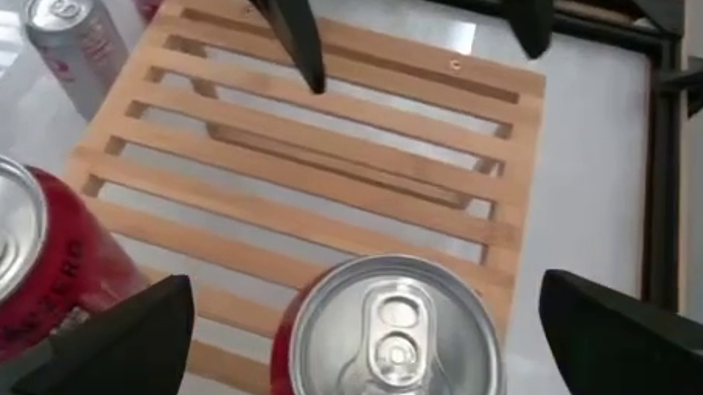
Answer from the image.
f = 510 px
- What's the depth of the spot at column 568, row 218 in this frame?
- 47.9 cm
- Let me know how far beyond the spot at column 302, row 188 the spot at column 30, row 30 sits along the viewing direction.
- 10.4 cm
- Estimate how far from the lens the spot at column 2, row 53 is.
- 51.6 cm
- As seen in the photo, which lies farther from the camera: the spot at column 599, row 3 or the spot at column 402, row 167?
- The spot at column 599, row 3
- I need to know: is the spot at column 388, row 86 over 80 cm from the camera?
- No
